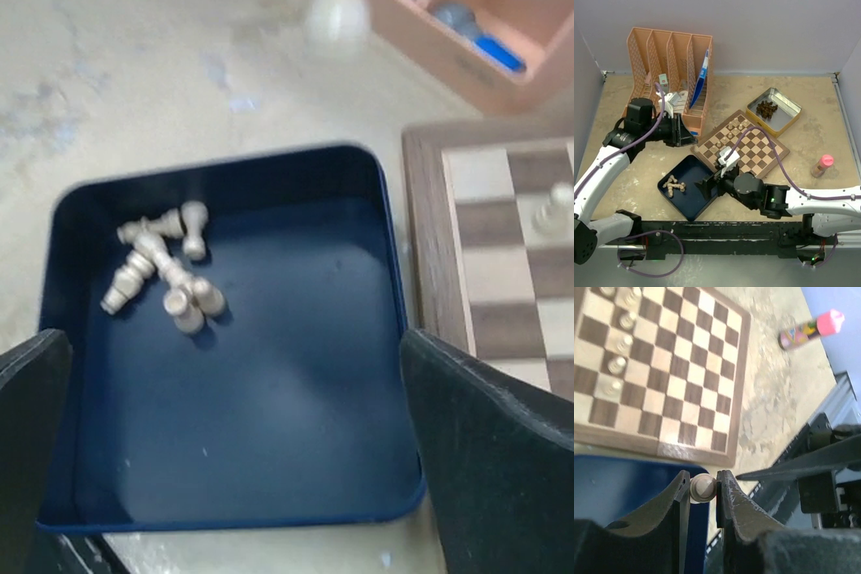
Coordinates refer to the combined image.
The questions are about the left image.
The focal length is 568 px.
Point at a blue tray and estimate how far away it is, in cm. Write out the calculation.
Position in the image: (263, 418)
Edge pixels: (217, 163), (232, 527)
Size in pixels = sqrt((232 - 217)**2 + (527 - 163)**2) = 364 px
True size ~ 19.2 cm
Distance = focal length * true size / size in pixels = 568 * 19.2 / 364 = 30.0 cm
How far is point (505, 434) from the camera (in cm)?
9.1
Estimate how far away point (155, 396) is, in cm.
32.0
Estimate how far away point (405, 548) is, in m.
0.265
